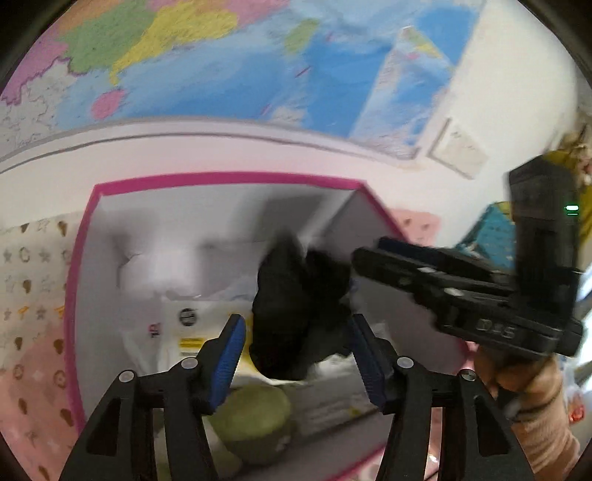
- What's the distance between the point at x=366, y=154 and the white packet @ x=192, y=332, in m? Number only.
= 0.302
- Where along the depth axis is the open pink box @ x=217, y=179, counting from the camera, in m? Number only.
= 0.188
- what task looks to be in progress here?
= Moving a dark, soft-looking item into or out of a bin with a gripper.
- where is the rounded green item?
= in the pink-rimmed bin
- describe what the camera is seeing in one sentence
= A gripper's fingers are over an open, pink-rimmed bin holding packets and a rounded green item, with a dark crumpled item between the fingers, a second hand-held gripper at right and a colourful map on the wall behind.
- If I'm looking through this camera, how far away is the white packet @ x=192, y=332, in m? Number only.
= 0.169
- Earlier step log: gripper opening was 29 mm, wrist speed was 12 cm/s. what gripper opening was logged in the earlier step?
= 29 mm
